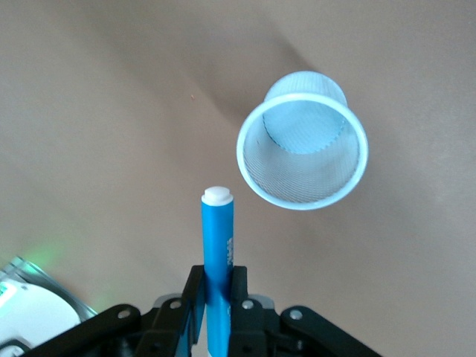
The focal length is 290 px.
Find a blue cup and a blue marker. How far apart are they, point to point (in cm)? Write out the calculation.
Blue cup: at (303, 149), depth ≈ 29.0 cm
Blue marker: at (217, 245), depth ≈ 13.9 cm
Offset in the image plane ≈ 9.8 cm
Depth offset = 29.0 - 13.9 = 15.1 cm
Distance = sqrt(offset in the image plane^2 + depth offset^2) = sqrt(9.8^2 + 15.1^2) = 18.0 cm
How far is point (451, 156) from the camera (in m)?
0.268
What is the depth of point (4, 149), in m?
0.385
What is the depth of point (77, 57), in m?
0.296
